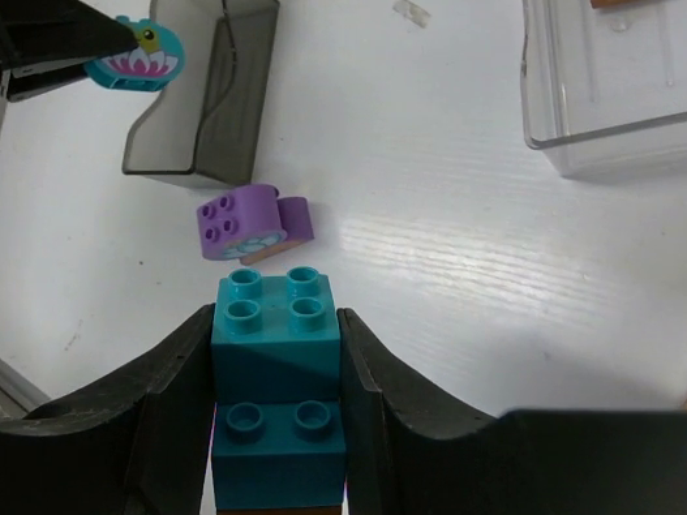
Question: If a gradient fades the image to black at its top edge, which of the purple lego seen at x=248, y=224 or the cyan lego seen at x=277, y=323 would be dimmed more?
Answer: The purple lego.

Question: A laser rangefinder at the camera fires one pulse that strikes both the purple lego seen at x=248, y=224 and the cyan lego seen at x=277, y=323. Does the reflection off the purple lego seen at x=248, y=224 come back earlier?
Answer: No.

Question: Turn the image a quarter turn counterclockwise. Which of the cyan lego seen at x=277, y=323 or the purple lego seen at x=248, y=224 would then be further left?
Answer: The purple lego.

Question: Starting at the camera, which would the arm touch after the shorter straight move, the purple lego seen at x=248, y=224 or the cyan lego seen at x=277, y=323?
Answer: The cyan lego.

